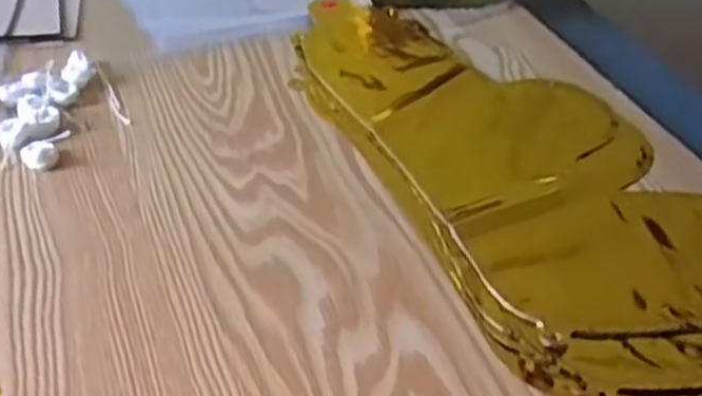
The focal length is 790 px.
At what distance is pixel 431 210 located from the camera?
0.521 meters

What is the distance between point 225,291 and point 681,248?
28.9 centimetres

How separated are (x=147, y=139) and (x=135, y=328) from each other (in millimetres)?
170

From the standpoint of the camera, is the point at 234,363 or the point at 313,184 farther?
the point at 313,184

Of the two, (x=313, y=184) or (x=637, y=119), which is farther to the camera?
(x=637, y=119)

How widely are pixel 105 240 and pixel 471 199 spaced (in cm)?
23.9

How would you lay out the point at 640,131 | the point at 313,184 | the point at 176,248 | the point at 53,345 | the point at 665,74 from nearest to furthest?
the point at 53,345, the point at 176,248, the point at 313,184, the point at 640,131, the point at 665,74

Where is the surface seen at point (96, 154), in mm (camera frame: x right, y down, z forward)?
(-173, -29, 537)

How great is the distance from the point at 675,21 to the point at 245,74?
39.16 inches

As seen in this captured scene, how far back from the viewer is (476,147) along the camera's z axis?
0.576 metres

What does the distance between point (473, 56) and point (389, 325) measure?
1.074 feet

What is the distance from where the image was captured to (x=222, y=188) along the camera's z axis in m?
0.523

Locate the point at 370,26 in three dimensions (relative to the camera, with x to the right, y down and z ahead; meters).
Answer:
(0.017, -0.152, 0.697)

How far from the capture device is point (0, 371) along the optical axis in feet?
1.314

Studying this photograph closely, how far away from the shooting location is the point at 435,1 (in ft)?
2.471

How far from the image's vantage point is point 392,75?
2.091 ft

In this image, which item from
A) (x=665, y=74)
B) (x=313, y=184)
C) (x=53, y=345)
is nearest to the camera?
(x=53, y=345)

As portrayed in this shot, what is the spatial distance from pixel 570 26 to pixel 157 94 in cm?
42.2

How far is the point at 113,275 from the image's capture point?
1.500 ft

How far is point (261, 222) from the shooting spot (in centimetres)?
50.1

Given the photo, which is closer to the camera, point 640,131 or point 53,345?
point 53,345

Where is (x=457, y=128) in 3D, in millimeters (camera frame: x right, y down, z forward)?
(79, -51, 583)

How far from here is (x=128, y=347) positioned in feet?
1.374
